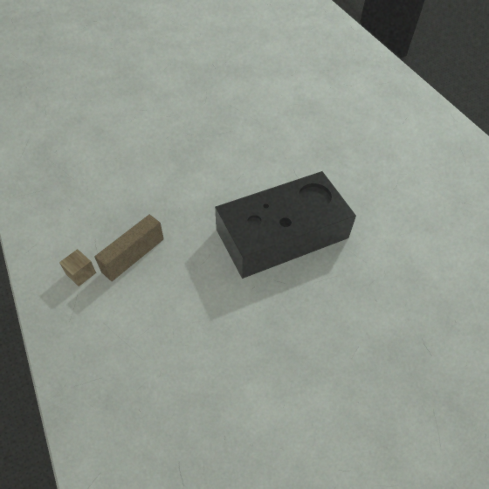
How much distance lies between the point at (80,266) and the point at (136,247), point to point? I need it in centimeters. 6cm
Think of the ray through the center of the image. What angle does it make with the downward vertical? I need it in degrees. 36°
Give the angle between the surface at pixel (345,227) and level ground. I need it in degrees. 90°
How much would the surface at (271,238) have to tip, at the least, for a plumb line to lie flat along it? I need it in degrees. 90°
